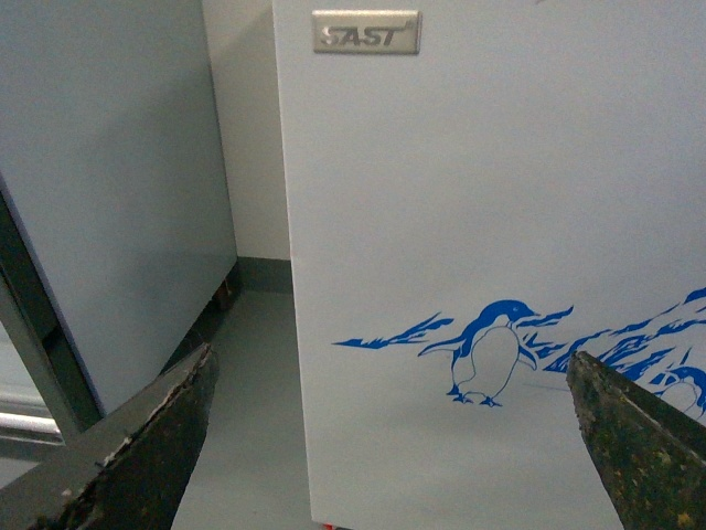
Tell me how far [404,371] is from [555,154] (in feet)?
0.778

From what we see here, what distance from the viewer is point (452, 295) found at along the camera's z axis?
1.229 ft

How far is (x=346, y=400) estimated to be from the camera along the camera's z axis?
18.34 inches

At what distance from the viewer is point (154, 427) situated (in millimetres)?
73

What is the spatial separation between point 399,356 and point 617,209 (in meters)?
0.219

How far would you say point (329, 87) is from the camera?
0.994 ft

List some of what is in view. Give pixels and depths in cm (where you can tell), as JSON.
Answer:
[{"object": "floor", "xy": [248, 364]}, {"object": "SAST badge", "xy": [365, 32], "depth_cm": 28.1}, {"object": "penguin decal", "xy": [491, 353], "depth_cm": 40.0}, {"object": "grey cabinet", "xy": [99, 177]}]

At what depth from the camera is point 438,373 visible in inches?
16.66

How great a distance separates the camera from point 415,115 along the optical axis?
0.994 ft

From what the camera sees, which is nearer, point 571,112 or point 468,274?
point 571,112

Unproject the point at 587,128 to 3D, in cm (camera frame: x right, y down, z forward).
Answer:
(15.5, -9.4, 28.9)

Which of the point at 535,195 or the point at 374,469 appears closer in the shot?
the point at 535,195

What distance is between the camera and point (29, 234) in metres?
0.499

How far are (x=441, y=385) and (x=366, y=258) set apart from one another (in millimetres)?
155

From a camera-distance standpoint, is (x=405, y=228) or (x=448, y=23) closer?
(x=448, y=23)

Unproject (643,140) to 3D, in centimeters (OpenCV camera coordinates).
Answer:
(19.2, -8.6, 28.7)

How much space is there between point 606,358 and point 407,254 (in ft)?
0.646

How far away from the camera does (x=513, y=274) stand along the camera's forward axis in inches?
13.91
